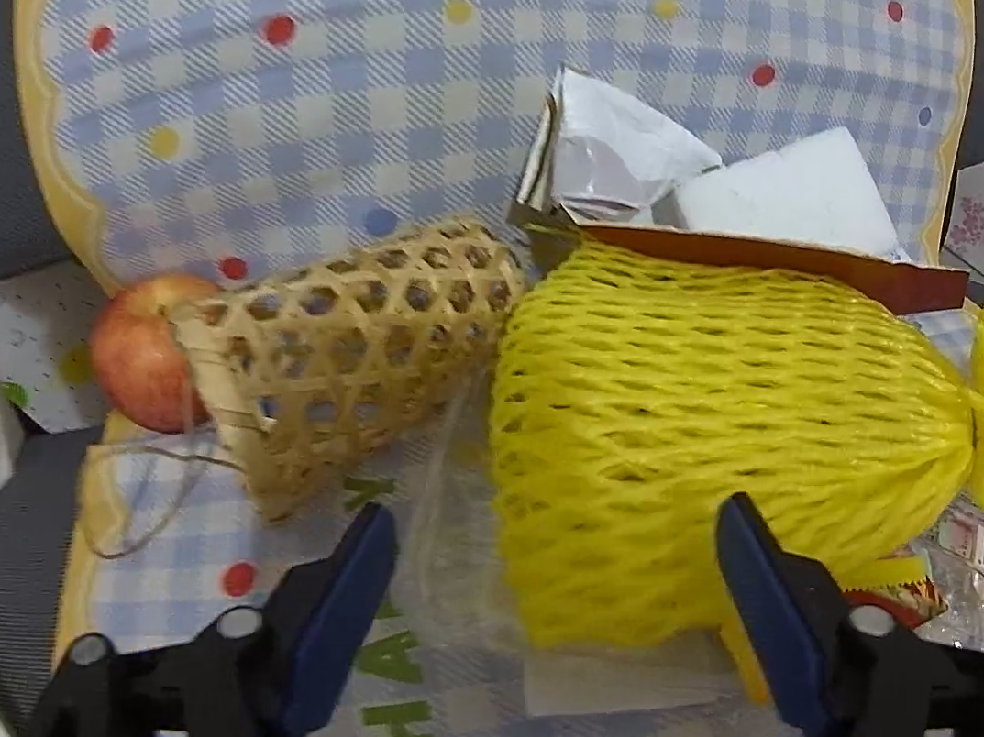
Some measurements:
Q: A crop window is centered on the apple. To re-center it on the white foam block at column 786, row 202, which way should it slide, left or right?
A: Right.
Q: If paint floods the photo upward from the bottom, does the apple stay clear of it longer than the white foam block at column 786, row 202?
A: No.
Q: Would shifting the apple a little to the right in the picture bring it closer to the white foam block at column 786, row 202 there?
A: Yes.
